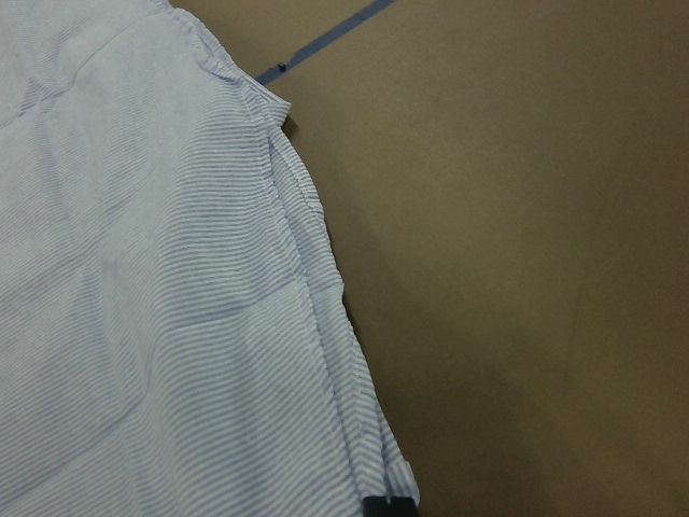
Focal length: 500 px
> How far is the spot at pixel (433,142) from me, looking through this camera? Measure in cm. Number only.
25.4
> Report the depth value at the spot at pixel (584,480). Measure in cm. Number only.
18.0
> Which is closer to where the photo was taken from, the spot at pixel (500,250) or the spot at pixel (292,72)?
spot at pixel (500,250)
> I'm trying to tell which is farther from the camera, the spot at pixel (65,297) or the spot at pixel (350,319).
spot at pixel (65,297)
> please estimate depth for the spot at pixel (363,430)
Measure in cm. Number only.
18.2
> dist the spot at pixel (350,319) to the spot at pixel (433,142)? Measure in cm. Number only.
10.0
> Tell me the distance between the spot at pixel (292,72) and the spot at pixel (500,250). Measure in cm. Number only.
16.6
